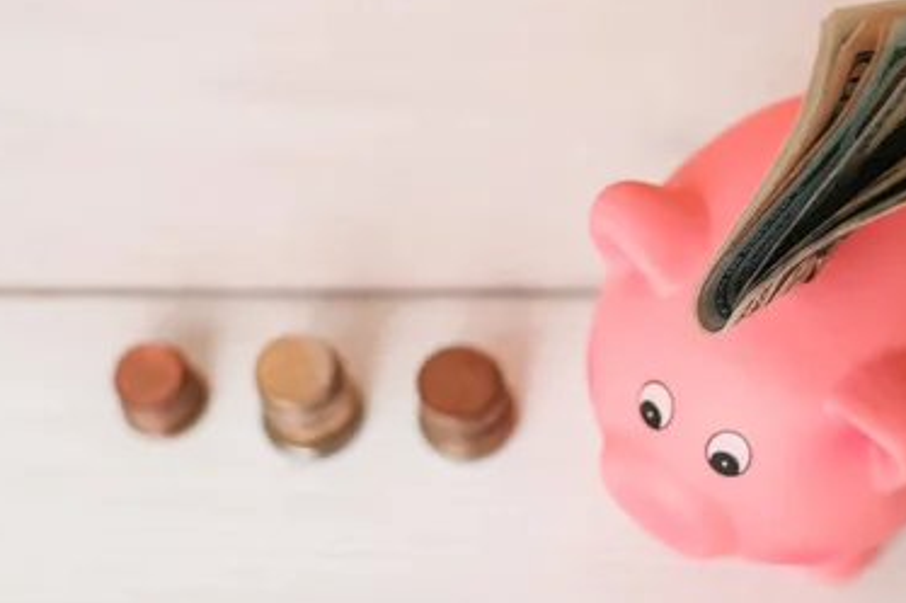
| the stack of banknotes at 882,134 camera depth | 45.8 centimetres |
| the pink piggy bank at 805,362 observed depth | 51.1 centimetres |
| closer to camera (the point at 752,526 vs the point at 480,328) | the point at 752,526 |
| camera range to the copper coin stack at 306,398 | 59.2 centimetres |
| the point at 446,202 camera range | 64.0 centimetres |
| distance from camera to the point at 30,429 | 62.4 centimetres |
